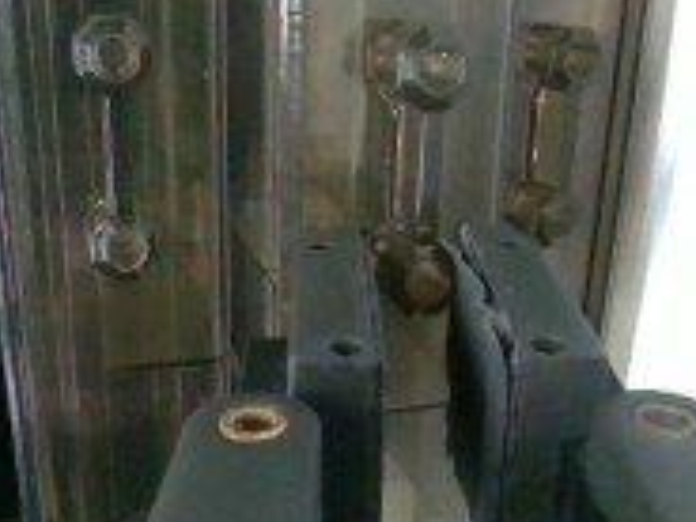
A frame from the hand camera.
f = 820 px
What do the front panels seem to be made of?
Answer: They seem to be made of clear, shiny plastic or glass.
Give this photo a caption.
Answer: A dark gripper reaches toward shiny panels fitted with faceted, knob-ended handles.
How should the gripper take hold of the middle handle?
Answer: Close gently around its bar
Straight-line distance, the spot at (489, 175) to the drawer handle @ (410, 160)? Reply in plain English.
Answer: Roughly 0.013 meters.
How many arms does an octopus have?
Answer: Eight
